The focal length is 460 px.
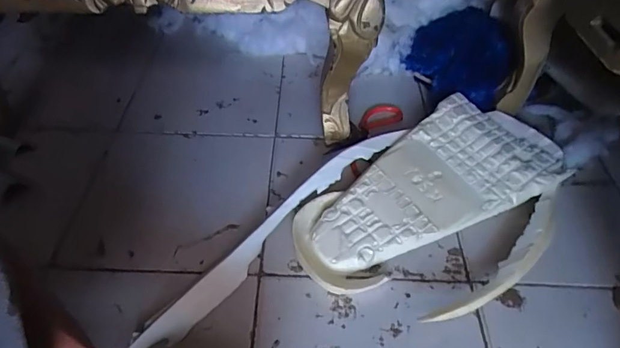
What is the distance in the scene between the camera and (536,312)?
2.068ft

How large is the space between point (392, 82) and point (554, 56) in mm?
317

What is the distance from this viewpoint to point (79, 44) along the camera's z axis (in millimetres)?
1024

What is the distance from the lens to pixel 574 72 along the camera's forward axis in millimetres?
861

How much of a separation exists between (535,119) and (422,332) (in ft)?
1.841

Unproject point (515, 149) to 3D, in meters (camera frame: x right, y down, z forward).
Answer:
(0.352, -0.043, 0.789)

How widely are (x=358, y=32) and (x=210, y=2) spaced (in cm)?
20.3

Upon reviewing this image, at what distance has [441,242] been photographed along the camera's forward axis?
69.3 centimetres

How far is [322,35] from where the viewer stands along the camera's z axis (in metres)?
1.017

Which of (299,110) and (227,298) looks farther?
(299,110)

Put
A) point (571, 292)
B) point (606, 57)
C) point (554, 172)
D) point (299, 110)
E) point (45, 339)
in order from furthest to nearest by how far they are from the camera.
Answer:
1. point (299, 110)
2. point (554, 172)
3. point (571, 292)
4. point (606, 57)
5. point (45, 339)

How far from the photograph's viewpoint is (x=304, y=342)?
0.585m

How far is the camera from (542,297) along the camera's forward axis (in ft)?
2.112

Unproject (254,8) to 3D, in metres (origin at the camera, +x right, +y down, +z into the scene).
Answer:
(-0.074, -0.221, 0.617)

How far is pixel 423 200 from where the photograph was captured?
72.0 centimetres

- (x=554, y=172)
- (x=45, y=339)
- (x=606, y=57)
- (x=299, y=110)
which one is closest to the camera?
(x=45, y=339)

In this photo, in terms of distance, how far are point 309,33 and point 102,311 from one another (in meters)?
0.680

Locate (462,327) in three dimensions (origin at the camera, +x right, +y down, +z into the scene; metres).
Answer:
(0.200, 0.201, 0.603)

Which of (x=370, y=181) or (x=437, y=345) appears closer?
(x=437, y=345)

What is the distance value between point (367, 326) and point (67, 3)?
1.902ft

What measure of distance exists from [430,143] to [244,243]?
0.358 meters

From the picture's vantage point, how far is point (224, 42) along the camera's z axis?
1062 millimetres
